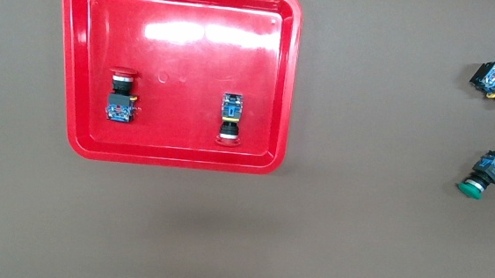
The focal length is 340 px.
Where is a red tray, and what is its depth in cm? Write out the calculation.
Pixel: (200, 40)
Edges: (65, 61), (293, 84)
Size in pixels = sqrt((293 - 65)^2 + (84 - 61)^2) = 229 px
Actual size ≈ 33.0 cm
Depth = focal length * actual size / size in pixels = 340 * 33.0 / 229 = 49.0 cm
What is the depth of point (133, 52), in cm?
50.8
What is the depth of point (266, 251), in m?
0.600
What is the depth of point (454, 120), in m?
0.545
